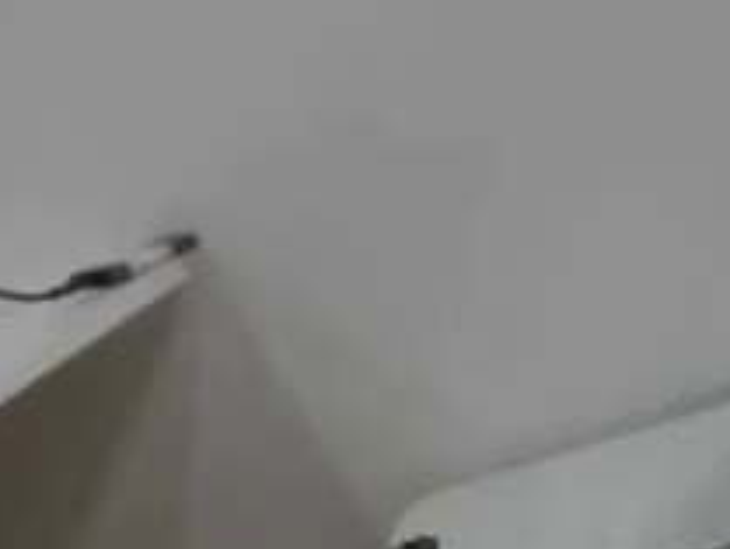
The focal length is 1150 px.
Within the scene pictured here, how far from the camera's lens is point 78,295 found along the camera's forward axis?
2.411 feet

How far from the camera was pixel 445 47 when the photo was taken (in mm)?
720

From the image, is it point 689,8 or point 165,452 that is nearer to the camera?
point 689,8

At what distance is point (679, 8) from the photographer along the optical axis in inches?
26.49

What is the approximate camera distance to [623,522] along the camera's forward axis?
0.62 m

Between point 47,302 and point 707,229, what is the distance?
40.9 cm

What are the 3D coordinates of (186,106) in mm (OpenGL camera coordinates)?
(-109, 107, -777)

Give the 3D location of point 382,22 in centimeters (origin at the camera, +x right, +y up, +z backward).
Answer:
(1.3, 15.6, -72.7)

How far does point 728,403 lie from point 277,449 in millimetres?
313

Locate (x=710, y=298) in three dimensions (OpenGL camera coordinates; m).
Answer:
(0.222, -0.016, -0.716)

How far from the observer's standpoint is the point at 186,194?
31.27 inches

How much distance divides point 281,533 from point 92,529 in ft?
0.46

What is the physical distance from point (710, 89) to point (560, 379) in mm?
215

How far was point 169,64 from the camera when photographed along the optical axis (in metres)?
0.77

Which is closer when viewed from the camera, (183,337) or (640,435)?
(640,435)

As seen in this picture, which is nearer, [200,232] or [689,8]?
[689,8]

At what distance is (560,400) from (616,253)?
10.9 centimetres

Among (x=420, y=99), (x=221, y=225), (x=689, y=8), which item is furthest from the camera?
(x=221, y=225)

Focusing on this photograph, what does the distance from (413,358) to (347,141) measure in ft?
0.49

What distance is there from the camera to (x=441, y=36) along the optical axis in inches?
28.29

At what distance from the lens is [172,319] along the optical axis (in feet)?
2.69

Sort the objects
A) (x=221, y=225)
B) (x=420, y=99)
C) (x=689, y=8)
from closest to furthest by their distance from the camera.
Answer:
(x=689, y=8)
(x=420, y=99)
(x=221, y=225)

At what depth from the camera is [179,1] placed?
75.9 cm
